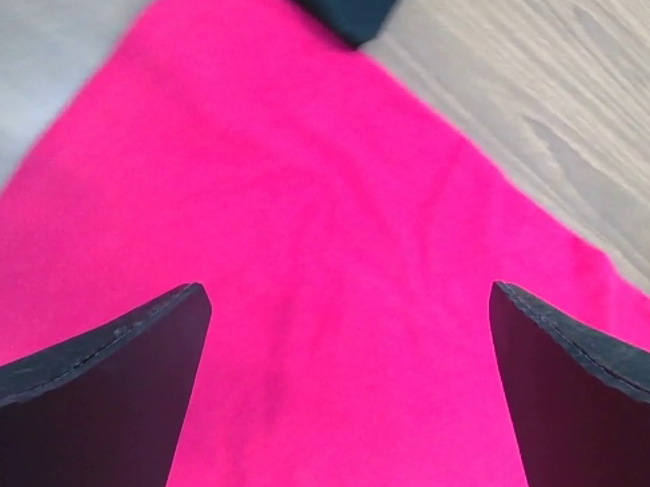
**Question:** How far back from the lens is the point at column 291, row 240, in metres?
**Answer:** Approximately 0.300 metres.

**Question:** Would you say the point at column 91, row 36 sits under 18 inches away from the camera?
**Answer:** Yep.

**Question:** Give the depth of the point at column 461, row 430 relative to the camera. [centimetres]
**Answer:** Approximately 33.7 centimetres.

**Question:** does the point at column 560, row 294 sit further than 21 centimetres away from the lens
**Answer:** Yep.

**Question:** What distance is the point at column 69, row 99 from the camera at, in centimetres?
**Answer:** Approximately 26.4 centimetres.

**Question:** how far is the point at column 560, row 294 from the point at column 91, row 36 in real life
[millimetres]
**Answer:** Approximately 330 millimetres.

